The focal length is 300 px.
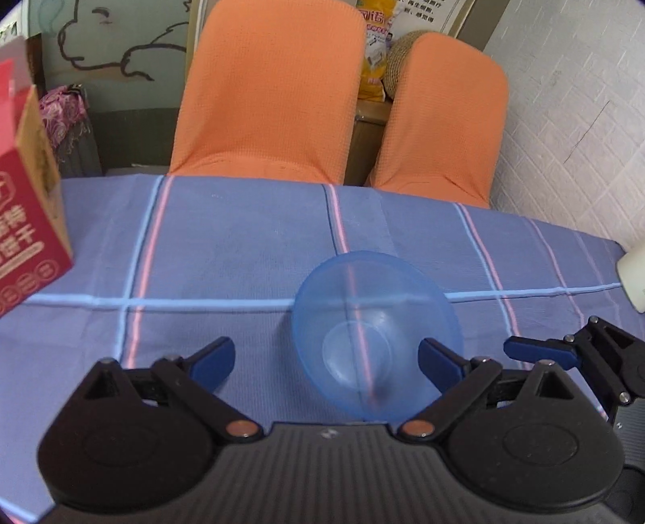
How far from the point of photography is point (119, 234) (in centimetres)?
19.3

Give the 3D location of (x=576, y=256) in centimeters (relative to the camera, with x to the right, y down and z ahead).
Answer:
(40.5, -2.0, 37.6)

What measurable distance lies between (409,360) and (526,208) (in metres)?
0.885

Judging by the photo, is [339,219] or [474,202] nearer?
[339,219]

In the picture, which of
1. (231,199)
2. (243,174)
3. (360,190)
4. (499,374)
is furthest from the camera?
(243,174)

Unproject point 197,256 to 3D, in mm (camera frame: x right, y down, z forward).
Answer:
(-98, -8, 203)

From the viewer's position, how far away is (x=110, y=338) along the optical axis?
151 millimetres

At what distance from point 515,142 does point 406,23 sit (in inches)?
23.46

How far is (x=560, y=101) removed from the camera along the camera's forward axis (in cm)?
61.5

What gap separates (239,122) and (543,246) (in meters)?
0.614

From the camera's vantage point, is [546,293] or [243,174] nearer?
[546,293]

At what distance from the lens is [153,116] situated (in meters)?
0.992

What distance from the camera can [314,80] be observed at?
1.738 feet

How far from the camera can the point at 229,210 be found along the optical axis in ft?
0.770

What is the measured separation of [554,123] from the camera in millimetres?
655

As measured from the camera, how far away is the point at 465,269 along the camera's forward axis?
272 mm

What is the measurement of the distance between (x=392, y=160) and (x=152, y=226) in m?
0.636
